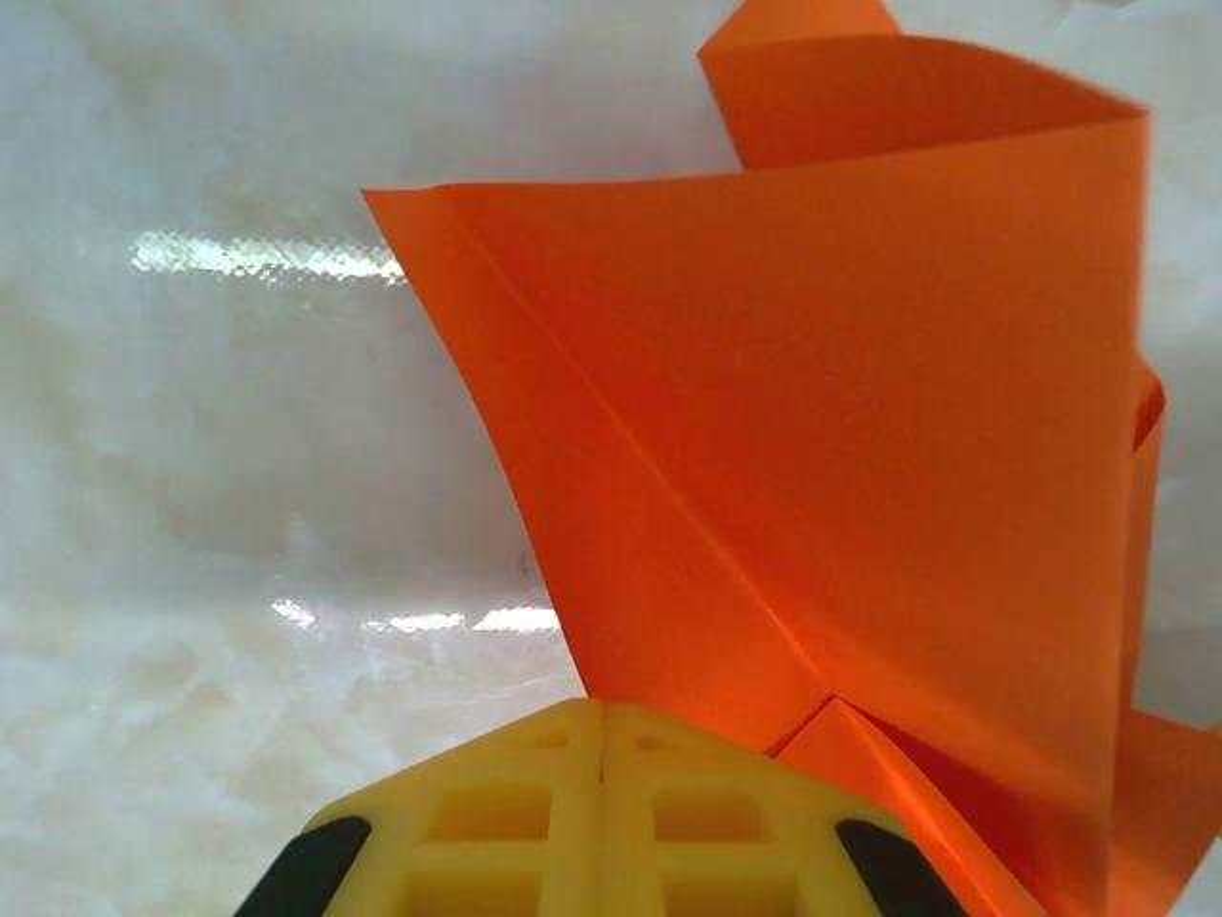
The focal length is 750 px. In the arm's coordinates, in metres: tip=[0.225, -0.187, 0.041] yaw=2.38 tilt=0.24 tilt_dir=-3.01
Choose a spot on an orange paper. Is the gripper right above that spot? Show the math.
Orange paper: at (829, 449)
Where the gripper would land: (585, 662)
Error right in the picture ~ 0.031 m
Error up in the picture ~ 0.034 m
Picture right, in the arm's axes = (cos(yaw), sin(yaw)) = (cos(2.38), sin(2.38)) = (-0.724, 0.690)
Picture up, in the arm's axes = (-sin(yaw), cos(yaw)) = (-0.690, -0.724)
Move = error right * picture right + error up * picture up = 0.031 * (-0.724, 0.690) + 0.034 * (-0.690, -0.724) = (-0.046, -0.003) m
Goal = tip + move = (0.225, -0.187) + (-0.046, -0.003) = (0.179, -0.190) m
Distance to move = sqrt((-0.046)**2 + (-0.003)**2) = 0.046 m
Lined up (within 0.02 m)? 0.046 >= 0.02, so no
